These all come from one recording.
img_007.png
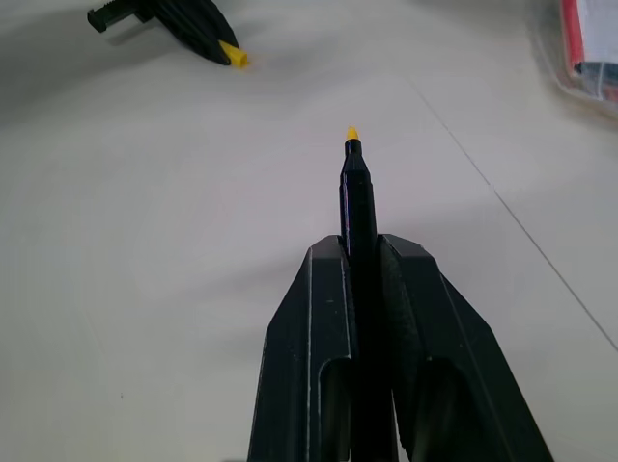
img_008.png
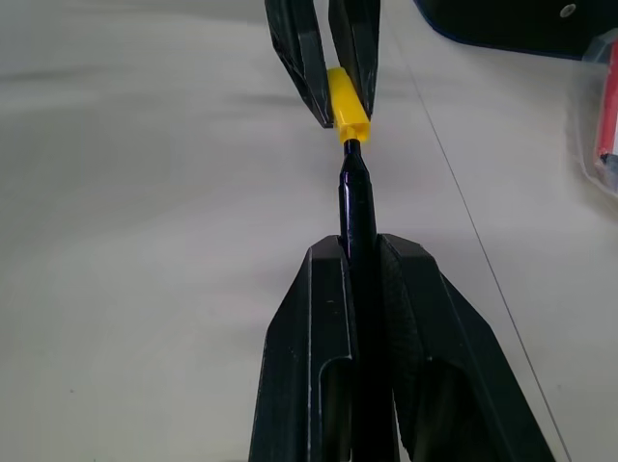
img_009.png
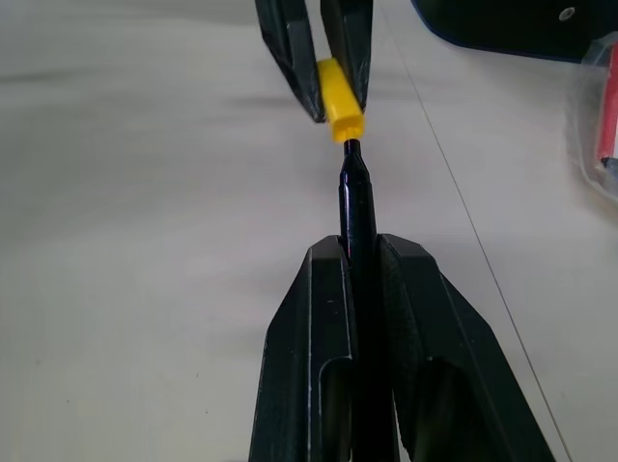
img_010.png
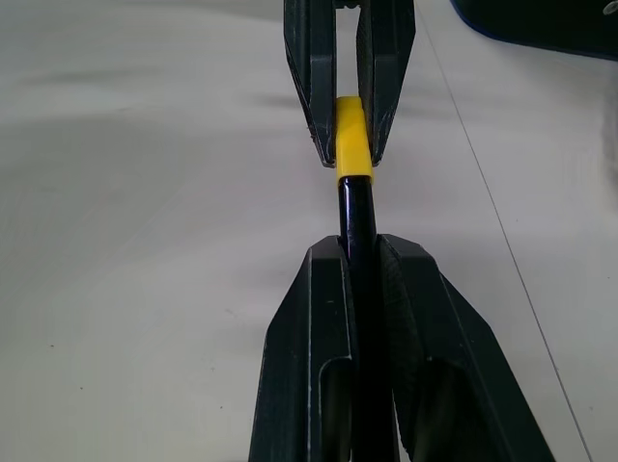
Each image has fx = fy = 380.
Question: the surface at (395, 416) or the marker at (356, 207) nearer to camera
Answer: surface at (395, 416)

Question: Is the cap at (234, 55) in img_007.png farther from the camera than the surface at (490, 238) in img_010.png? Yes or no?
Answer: yes

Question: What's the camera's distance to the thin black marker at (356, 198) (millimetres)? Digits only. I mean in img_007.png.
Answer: 97

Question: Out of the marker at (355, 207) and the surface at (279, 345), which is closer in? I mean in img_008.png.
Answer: surface at (279, 345)

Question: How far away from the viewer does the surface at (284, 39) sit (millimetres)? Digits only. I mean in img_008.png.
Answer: 126

